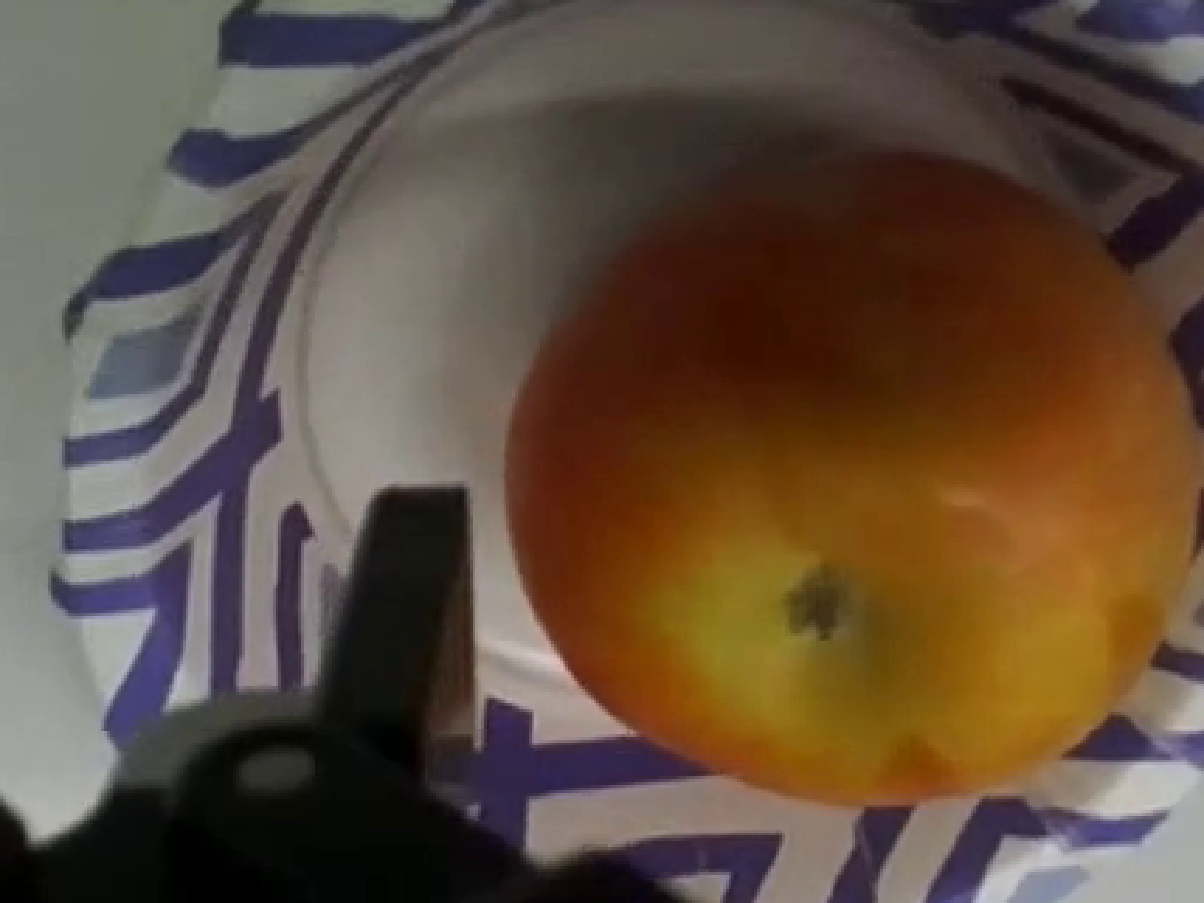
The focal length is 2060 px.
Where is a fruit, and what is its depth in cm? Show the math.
Pixel: (856, 476)
Edges: (507, 481), (1191, 481)
Apparent span = 1191 - 507 = 684 px
Physical span: about 7.3 cm
Distance from the camera = focal length * physical span / apparent span = 2060 * 7.3 / 684 = 22.0 cm
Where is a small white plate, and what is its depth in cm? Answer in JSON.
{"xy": [150, 358], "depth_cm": 20.4}
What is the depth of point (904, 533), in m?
0.204
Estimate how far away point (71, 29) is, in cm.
23.1
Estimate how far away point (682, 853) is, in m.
0.255
